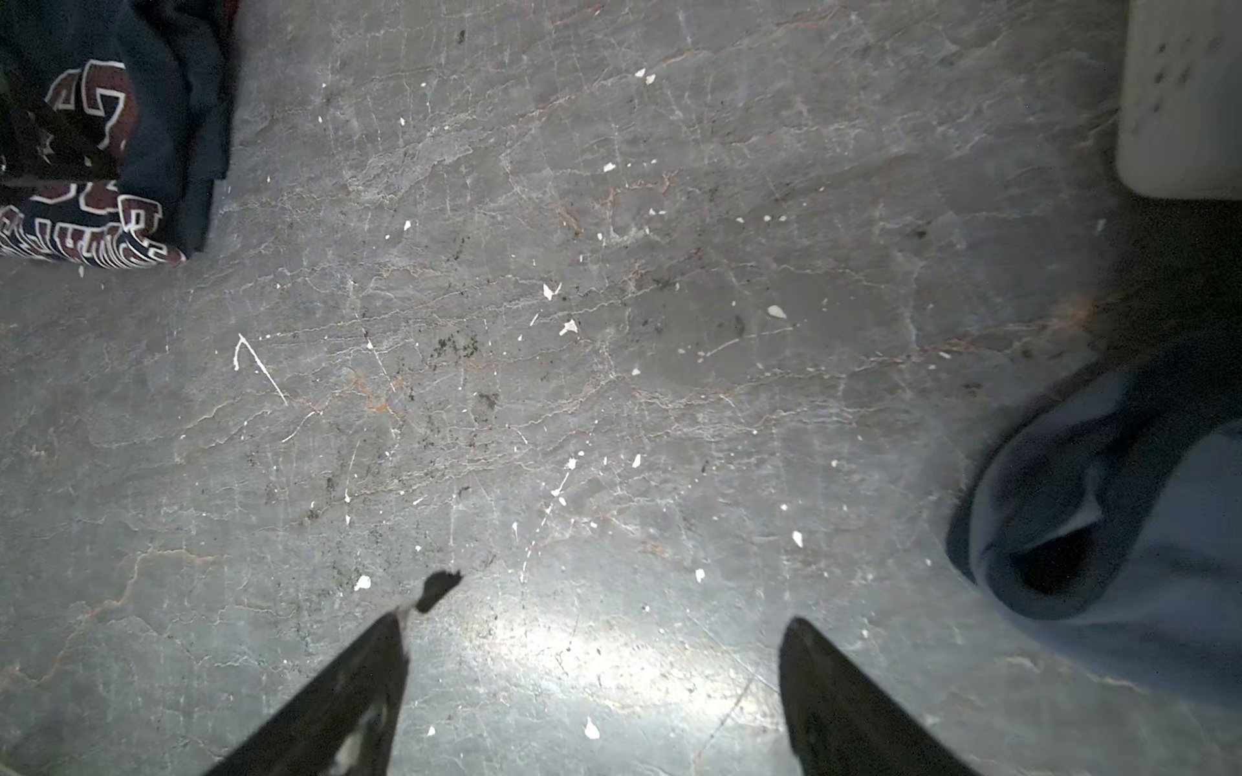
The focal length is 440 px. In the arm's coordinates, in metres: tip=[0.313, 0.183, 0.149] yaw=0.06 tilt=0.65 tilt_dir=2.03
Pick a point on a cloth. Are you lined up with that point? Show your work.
Cloth: at (1097, 524)
Going straight down, the gripper lands at: (670, 521)
Gap right in the picture ≈ 0.164 m
Gap up in the picture ≈ 0.008 m
Picture right, in the arm's axes = (cos(yaw), sin(yaw)) = (cos(0.06), sin(0.06)) = (0.998, 0.060)
Picture up, in the arm's axes = (-sin(yaw), cos(yaw)) = (-0.060, 0.998)
Move = gap right * picture right + gap up * picture up = 0.164 * (0.998, 0.060) + 0.008 * (-0.060, 0.998) = (0.163, 0.018) m
New position = tip + move = (0.313, 0.183) + (0.163, 0.018) = (0.476, 0.201) m
Length of the move = sqrt(0.163^2 + 0.018^2) = 0.164 m
Lined up (within 0.02 m)? 0.164 >= 0.02, so no
